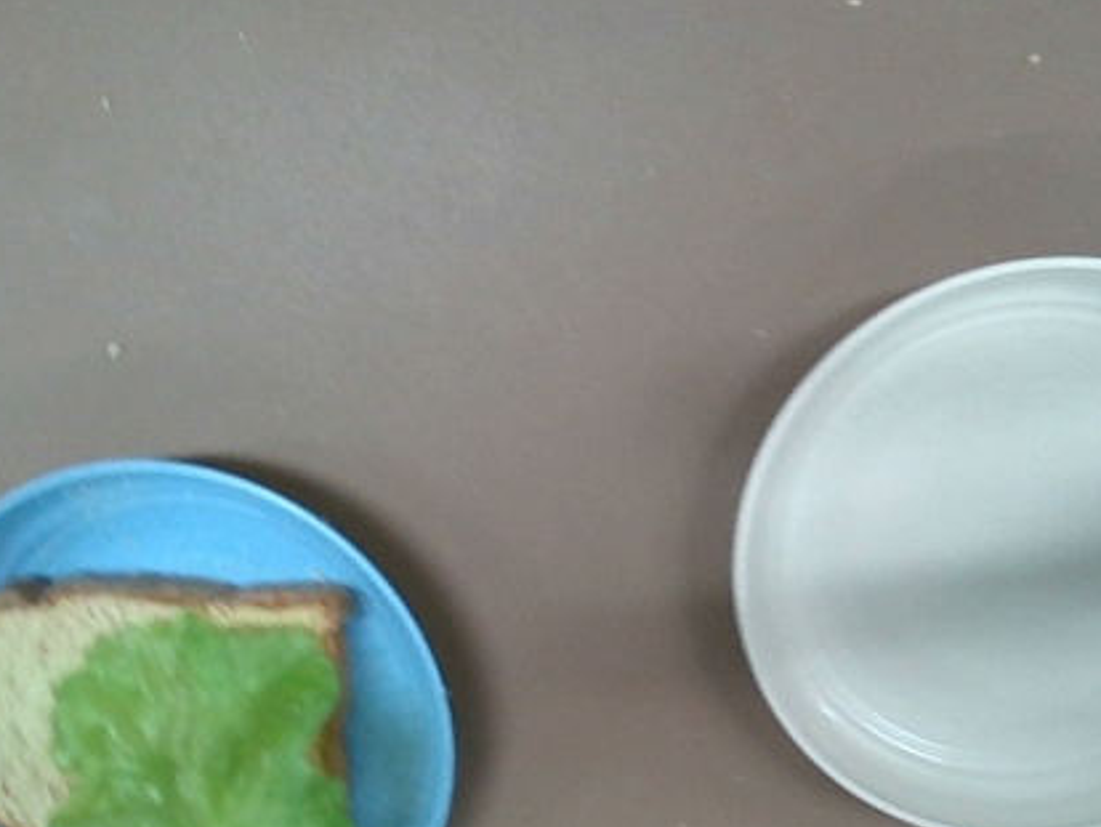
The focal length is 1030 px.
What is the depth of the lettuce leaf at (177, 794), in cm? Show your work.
Real span ≈ 9.8 cm
Opposite edges: (70, 789), (347, 804)
Span in the image = √((347 − 70)² + (804 − 789)²) = 277 px
Depth = focal length × real span / span in the image = 1030 × 9.8 / 277 = 36.4 cm
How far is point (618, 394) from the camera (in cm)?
34.9
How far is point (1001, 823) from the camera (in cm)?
36.5
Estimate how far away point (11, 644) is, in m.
0.361
